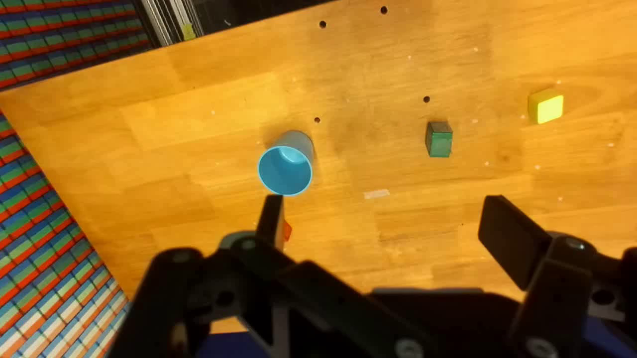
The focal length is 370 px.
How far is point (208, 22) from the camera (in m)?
1.23
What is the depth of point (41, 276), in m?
0.77
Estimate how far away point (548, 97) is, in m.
0.49
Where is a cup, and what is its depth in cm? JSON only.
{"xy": [284, 168], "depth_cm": 60.0}
